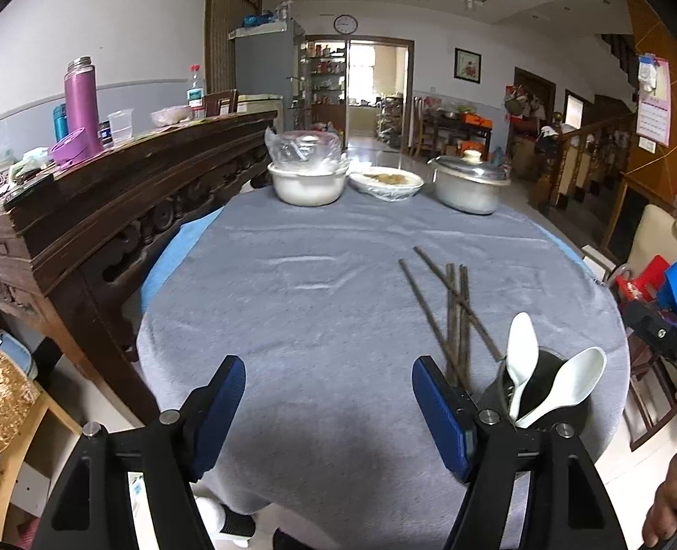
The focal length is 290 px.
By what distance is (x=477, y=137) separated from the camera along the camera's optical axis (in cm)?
361.7

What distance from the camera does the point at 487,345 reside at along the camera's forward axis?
0.966 feet

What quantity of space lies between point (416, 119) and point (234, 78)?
295.3cm

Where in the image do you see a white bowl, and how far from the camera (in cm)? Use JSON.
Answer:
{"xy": [306, 186], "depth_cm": 56.7}

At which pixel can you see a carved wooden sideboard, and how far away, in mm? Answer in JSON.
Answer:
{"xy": [108, 198], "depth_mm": 291}

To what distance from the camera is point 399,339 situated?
11.97 inches

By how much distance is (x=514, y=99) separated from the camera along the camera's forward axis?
3.548 m

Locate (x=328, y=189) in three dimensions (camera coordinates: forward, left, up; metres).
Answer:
(0.587, 0.020, 0.181)

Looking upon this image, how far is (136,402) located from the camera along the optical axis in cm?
36.0

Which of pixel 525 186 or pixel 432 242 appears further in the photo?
pixel 525 186

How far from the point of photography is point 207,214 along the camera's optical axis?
0.603 meters

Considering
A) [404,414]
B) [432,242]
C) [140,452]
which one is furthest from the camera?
[432,242]

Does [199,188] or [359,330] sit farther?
[199,188]

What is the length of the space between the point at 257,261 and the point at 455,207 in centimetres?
48.3

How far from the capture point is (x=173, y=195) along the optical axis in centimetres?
46.3

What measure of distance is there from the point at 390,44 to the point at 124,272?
497.9 cm

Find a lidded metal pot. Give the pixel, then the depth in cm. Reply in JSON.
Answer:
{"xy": [466, 187], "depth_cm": 59.1}

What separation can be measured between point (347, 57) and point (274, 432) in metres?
5.038

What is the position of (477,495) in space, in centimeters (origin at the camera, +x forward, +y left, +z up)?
(4.4, -3.2, -4.9)

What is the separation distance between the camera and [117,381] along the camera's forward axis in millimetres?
320
